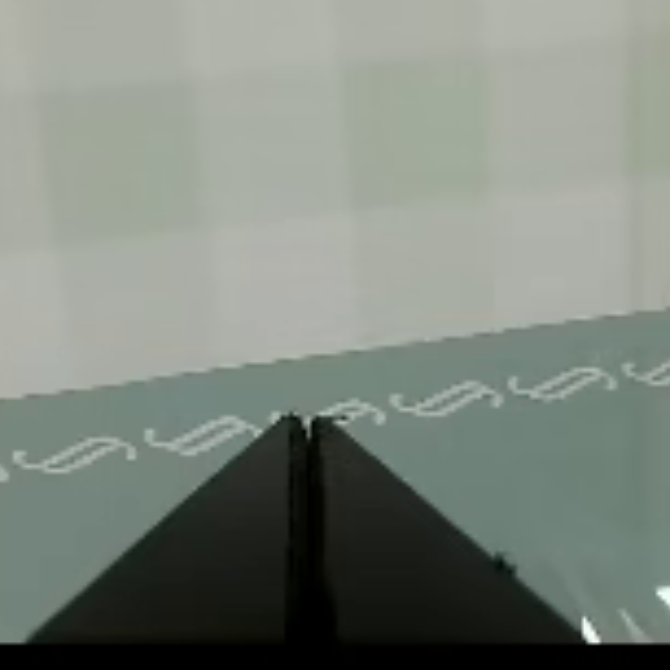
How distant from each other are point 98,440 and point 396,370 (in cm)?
8.5

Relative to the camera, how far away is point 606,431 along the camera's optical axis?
1.038 feet

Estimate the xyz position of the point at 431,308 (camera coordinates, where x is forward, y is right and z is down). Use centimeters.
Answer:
(29.5, 2.7, -0.7)

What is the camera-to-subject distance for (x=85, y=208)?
0.270m

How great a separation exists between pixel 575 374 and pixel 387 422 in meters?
0.057

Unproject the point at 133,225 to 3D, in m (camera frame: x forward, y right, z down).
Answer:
(0.273, -0.053, -0.029)

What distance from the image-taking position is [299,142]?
275 millimetres

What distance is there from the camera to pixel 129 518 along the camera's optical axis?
29.6 centimetres

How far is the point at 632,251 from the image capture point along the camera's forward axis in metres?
0.302

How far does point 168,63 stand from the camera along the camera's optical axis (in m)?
0.263

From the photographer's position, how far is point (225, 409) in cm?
29.2

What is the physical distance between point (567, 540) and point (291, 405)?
9.7cm

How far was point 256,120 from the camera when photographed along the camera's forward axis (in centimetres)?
27.1

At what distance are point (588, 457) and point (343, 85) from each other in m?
0.134

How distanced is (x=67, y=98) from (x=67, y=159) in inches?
0.61

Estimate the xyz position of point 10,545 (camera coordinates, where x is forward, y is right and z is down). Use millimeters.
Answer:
(292, -89, 58)

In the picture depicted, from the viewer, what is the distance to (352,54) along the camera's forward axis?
271 millimetres

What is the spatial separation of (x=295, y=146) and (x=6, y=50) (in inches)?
2.99
